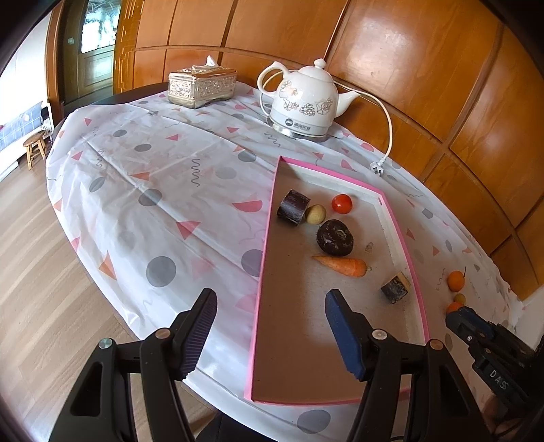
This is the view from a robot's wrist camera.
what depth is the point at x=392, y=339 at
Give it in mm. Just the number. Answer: 68
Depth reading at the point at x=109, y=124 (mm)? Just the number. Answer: 311
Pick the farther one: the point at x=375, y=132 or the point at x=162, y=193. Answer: point at x=375, y=132
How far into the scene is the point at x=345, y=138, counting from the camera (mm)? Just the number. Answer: 475
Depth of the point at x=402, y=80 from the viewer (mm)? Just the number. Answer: 321
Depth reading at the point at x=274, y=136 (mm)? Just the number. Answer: 386
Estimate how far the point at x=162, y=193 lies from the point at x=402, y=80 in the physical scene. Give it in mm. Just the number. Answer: 565
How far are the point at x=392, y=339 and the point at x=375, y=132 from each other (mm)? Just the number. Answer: 545
